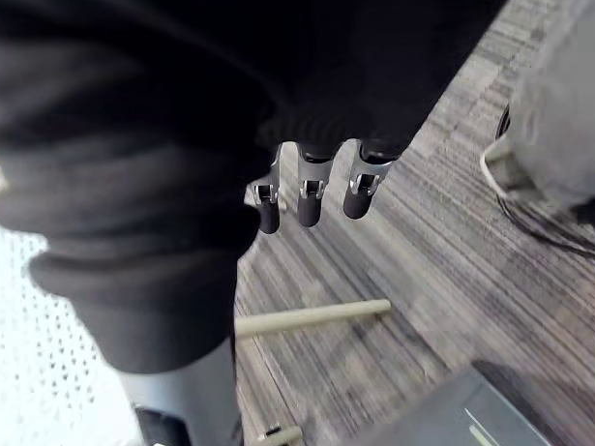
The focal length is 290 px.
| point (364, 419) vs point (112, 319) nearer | point (112, 319) |
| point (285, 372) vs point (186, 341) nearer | point (186, 341) |
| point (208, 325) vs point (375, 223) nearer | point (208, 325) |
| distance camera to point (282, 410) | 71.3 cm |
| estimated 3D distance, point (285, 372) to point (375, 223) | 43.6 cm |
